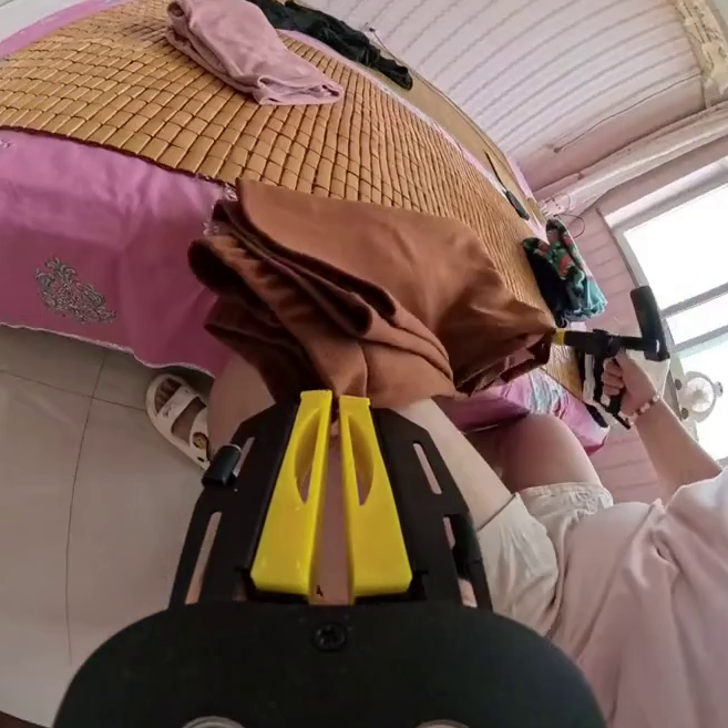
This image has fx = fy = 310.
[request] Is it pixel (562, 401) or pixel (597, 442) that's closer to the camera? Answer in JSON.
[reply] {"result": "pixel (562, 401)"}
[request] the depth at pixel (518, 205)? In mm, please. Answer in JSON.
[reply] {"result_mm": 1265}
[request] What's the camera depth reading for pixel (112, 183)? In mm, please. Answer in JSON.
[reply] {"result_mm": 229}
